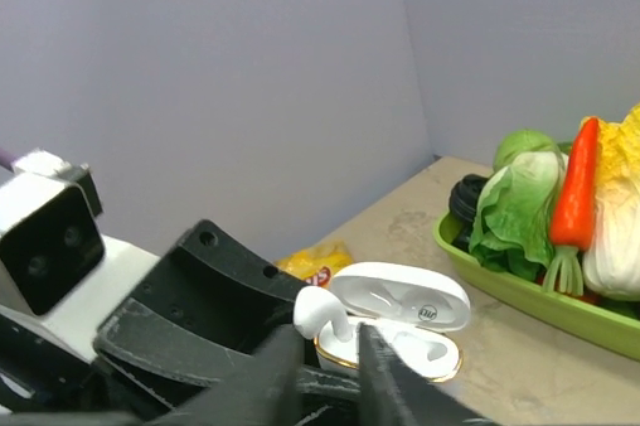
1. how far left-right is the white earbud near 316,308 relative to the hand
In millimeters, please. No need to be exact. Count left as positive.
4
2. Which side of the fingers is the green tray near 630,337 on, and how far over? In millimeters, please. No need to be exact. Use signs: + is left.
-294
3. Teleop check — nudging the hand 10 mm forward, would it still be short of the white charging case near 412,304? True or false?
True.
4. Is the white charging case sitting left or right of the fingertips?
right
